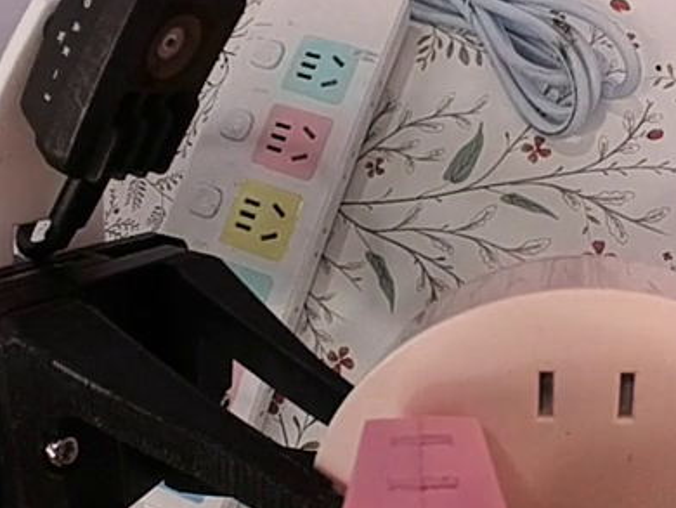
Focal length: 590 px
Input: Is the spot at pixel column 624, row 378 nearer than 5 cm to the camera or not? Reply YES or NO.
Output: NO
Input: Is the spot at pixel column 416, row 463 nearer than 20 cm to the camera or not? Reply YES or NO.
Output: YES
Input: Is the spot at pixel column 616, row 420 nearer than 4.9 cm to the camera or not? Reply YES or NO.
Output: NO
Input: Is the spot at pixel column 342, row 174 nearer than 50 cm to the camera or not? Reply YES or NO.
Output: YES
